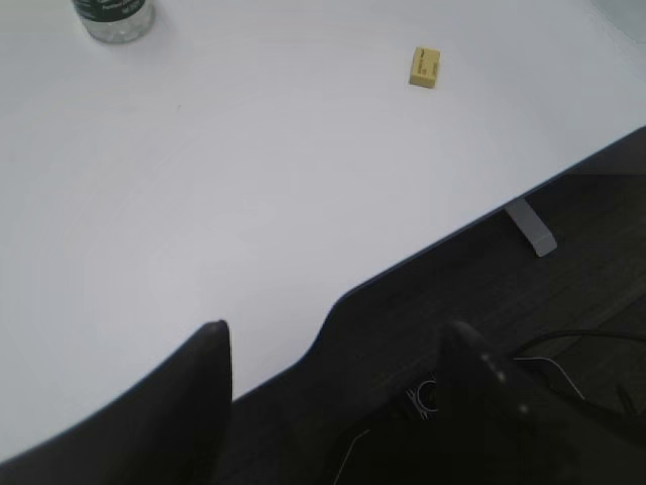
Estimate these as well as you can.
Question: L/R offset to the bottle at (x=113, y=20) from the tips?
1. left 6.7 in
2. right 6.7 in
Answer: 1. left 6.7 in

Question: camera view, up or down, to get the fingers pointed at the bottle at (x=113, y=20)
1. up
2. down
Answer: 1. up

Question: Camera-to-bottle at (x=113, y=20) range?
1. 34.6 in
2. 23.2 in
3. 51.7 in
4. 15.5 in
Answer: 4. 15.5 in

